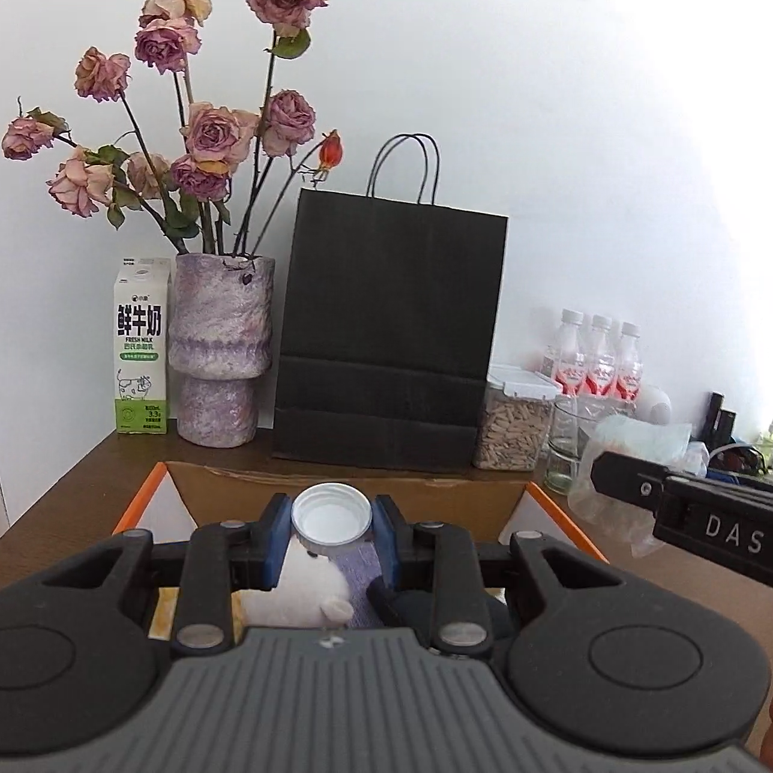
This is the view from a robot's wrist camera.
Not the length, the width: how wide is the black paper bag @ (388,341), in mm? Leave out the unit.
Answer: 250
Which one is more distant from the lens: the orange cardboard box @ (447,498) or the white bottle cap @ (332,520)?
Answer: orange cardboard box
Find the real distance, not the image one, between the milk carton @ (142,347) and the black paper bag @ (388,341). [mm] Leave out the unit.
Answer: 311
